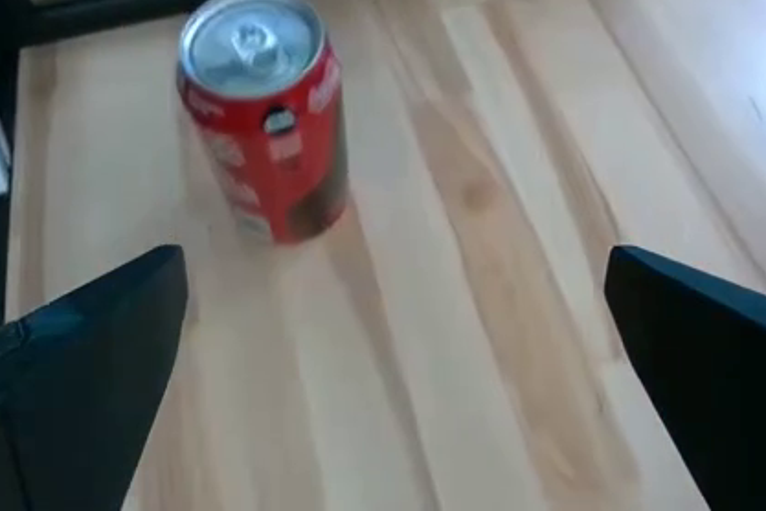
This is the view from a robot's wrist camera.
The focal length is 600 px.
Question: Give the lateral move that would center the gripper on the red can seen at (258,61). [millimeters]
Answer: 47 millimeters to the left

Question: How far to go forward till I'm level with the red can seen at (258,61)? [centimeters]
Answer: 12.5 centimeters

